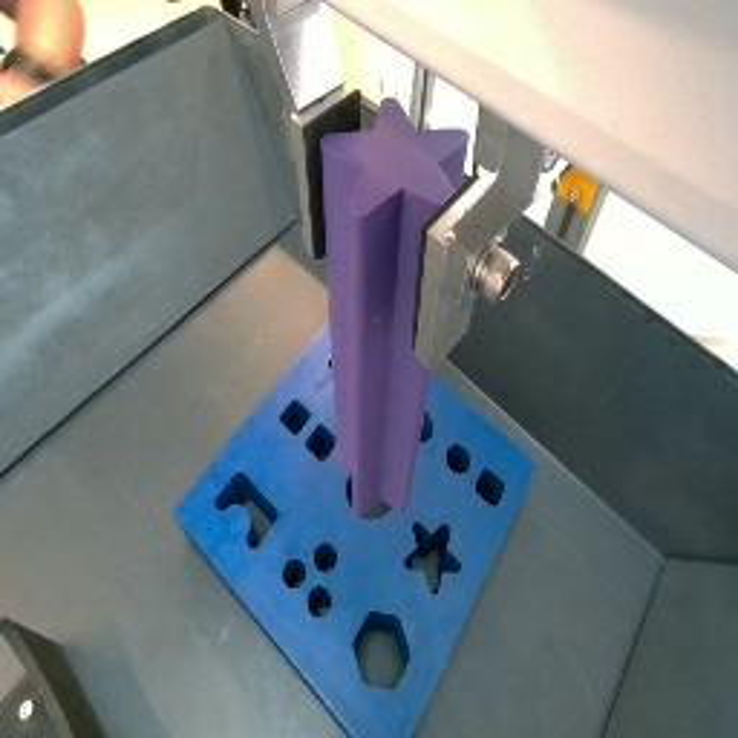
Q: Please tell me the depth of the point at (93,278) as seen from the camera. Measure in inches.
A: I'd say 18.9 in.
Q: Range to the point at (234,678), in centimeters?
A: Close to 37.0 cm.
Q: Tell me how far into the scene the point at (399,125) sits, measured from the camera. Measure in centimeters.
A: Looks like 13.4 cm.
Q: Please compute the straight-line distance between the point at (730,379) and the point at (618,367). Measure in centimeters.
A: About 7.7 cm.
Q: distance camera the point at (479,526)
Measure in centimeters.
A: It's 38.0 cm away.
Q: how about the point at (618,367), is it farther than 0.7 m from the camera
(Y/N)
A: N.
